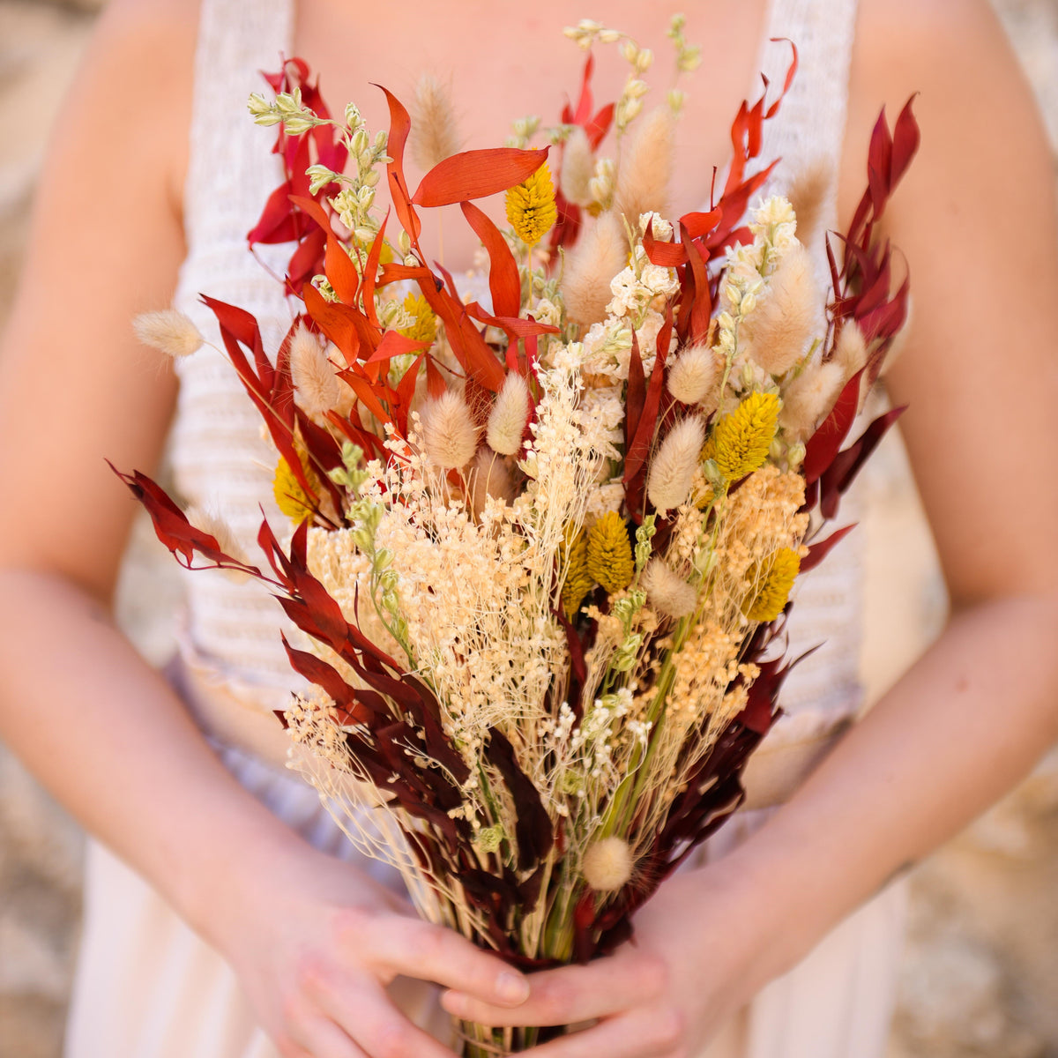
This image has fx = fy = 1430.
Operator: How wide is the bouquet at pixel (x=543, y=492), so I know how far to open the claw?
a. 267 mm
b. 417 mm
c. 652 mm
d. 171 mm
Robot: a. 267 mm
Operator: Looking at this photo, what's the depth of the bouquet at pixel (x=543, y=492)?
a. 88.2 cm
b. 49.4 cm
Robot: b. 49.4 cm
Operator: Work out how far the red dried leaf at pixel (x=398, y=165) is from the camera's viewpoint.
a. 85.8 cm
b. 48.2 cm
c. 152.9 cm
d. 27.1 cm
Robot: b. 48.2 cm
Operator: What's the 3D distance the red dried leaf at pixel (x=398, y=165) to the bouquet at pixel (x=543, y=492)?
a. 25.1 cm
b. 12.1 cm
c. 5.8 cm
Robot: b. 12.1 cm
